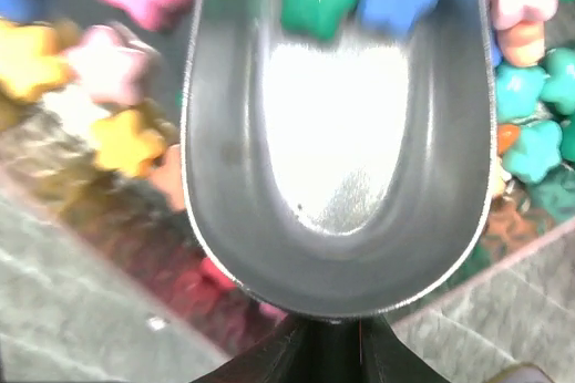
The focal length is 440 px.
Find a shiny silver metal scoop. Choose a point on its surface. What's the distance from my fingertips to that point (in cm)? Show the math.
Where the fingertips would meet: at (336, 312), depth ≈ 14.9 cm
Shiny silver metal scoop: at (337, 157), depth ≈ 13.2 cm
Forward = object depth - fingertip depth = 13.2 - 14.9 = -1.7 cm
Right of the fingertips ≈ 0.1 cm
Down from the fingertips ≈ -4.9 cm
Distance = √(forward² + right² + down²) = √((-1.7)² + 0.1² + (-4.9)²) = 5.2 cm
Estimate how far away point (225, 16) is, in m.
0.115
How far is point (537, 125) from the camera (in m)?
0.159
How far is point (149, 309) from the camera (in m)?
0.206
